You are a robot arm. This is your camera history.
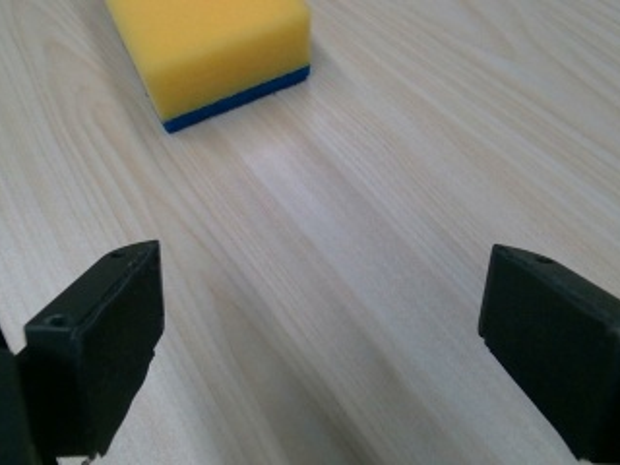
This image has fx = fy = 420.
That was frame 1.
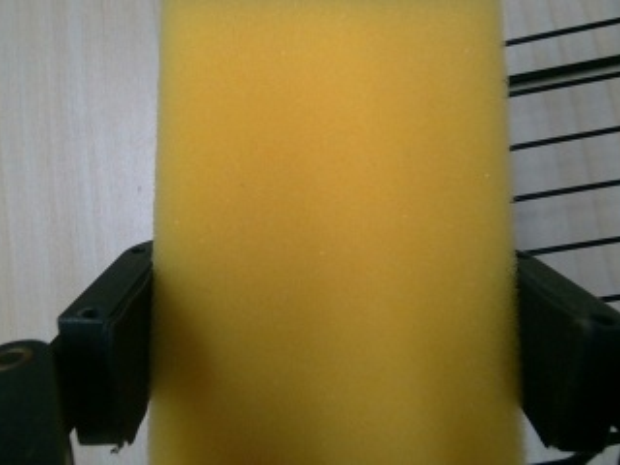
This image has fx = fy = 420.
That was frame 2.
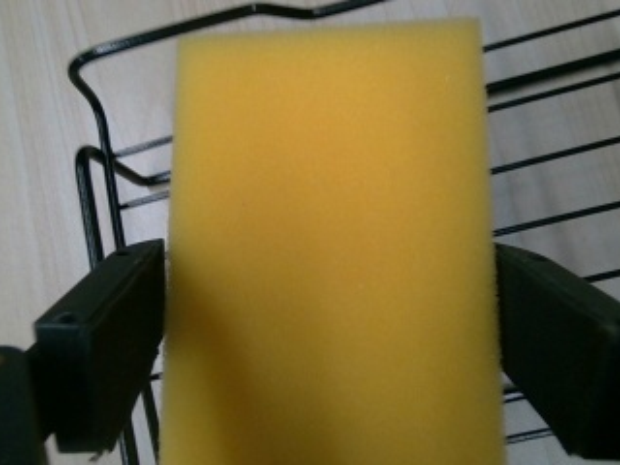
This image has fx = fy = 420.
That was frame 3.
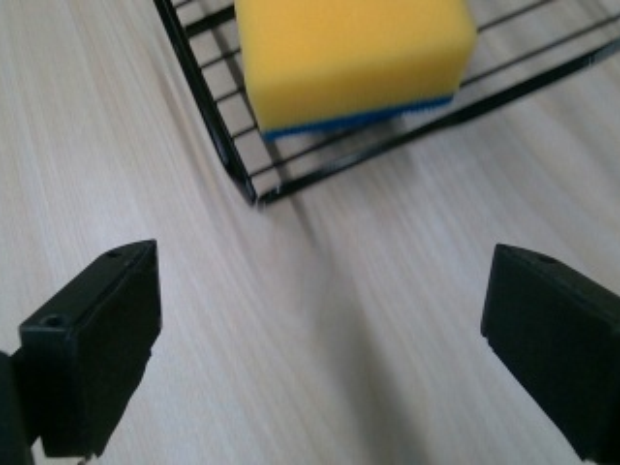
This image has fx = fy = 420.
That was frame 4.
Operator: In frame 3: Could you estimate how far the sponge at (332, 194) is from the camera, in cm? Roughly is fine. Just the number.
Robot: 8
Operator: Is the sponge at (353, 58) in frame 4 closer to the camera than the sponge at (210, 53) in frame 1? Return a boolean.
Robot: True
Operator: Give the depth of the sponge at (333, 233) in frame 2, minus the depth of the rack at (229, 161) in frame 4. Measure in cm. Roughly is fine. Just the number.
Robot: -8
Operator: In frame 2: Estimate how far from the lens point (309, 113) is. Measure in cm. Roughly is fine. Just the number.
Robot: 7
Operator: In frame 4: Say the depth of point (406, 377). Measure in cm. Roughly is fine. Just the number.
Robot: 17
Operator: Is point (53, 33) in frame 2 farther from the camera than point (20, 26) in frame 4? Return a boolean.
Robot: False
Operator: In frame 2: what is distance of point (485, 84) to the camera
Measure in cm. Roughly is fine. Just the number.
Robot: 8
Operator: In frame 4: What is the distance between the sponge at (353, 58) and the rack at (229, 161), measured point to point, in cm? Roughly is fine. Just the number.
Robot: 5
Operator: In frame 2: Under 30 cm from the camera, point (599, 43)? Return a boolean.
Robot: True
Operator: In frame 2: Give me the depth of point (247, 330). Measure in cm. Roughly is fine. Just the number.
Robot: 7
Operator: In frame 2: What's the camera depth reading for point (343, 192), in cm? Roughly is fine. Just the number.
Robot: 7
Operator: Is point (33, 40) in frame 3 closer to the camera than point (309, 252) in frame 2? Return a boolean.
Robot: False
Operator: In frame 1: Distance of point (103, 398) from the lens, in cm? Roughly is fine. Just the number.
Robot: 7
